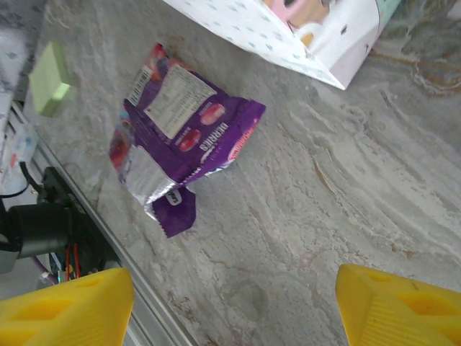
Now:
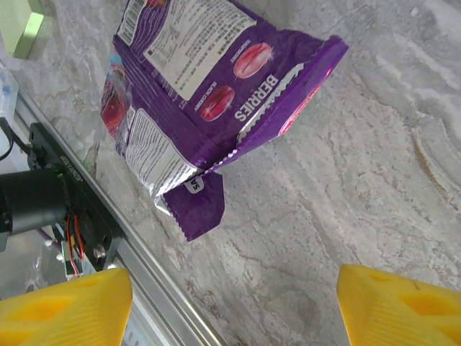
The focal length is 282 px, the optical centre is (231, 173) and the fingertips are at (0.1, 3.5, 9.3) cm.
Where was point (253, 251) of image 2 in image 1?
[219, 256]
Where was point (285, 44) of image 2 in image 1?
[232, 105]
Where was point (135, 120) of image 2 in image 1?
[135, 154]
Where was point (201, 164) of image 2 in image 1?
[178, 179]
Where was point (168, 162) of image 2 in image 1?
[156, 179]
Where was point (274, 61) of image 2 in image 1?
[225, 115]
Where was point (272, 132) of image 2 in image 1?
[223, 157]
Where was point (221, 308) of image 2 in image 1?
[195, 312]
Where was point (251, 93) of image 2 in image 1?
[210, 133]
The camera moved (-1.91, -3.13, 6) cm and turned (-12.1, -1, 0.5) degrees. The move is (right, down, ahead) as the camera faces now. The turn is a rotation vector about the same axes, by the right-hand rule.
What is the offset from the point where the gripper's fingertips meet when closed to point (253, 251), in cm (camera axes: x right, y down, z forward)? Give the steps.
Match in image 1: (219, 256)
Lens distortion: small
With the camera's turn undone = (219, 256) rotated by (12.1, 1, -0.5) degrees = (225, 194)
Disparity in y = 194 - 251 = -57 px
Pixels from centre = 194 - 173 = 21 px
Depth = (focal length · move down - pixels from centre · move ahead) / disparity = (282 · (-3.13) - 21 · 6) / (-57) = (-882.66 - 126) / (-57) = -1008.66 / (-57) = 17.7 cm
Right of the camera = (x - centre x) · depth / focal length = (253 - 231) · 17.7 / 282 = 1.4 cm
Down from the camera = (y - centre y) · depth / focal length = (251 - 173) · 17.7 / 282 = 4.9 cm
From the fingertips = (right, down, depth) - fingertips = (1.4, 4.9, 17.7) - (0.1, 3.5, 9.3) = (1.3, 1.4, 8.4) cm
Is that point where the fingertips would close? no
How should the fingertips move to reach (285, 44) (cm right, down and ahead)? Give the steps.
Match in image 1: (232, 105)
Lens distortion: small
With the camera's turn undone = (232, 105) rotated by (12.1, 1, -0.5) degrees = (236, 37)
Disparity in x = 236 - 285 = -49 px
Pixels from centre = 236 - 231 = 5 px
Depth = (focal length · move right - pixels from centre · move ahead) / disparity = (282 · (-1.91) - 5 · 6) / (-49) = (-538.62 - 30) / (-49) = -568.62 / (-49) = 11.6 cm
Right of the camera = (x - centre x) · depth / focal length = (285 - 231) · 11.6 / 282 = 2.2 cm
Down from the camera = (y - centre y) · depth / focal length = (44 - 173) · 11.6 / 282 = -5.3 cm
From the fingertips = (right, down, depth) - fingertips = (2.2, -5.3, 11.6) - (0.1, 3.5, 9.3) = (2.1, -8.8, 2.3) cm
Is that point where the fingertips would close? no
